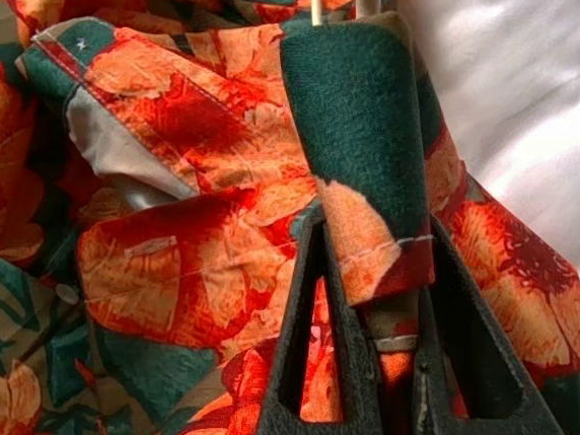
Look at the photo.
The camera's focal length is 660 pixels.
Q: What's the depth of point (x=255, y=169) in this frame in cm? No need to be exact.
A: 24 cm.
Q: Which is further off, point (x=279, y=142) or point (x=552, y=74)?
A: Point (x=552, y=74).
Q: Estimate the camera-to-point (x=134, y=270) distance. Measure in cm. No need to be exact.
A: 22 cm.
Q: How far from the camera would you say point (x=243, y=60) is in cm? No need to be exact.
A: 29 cm.
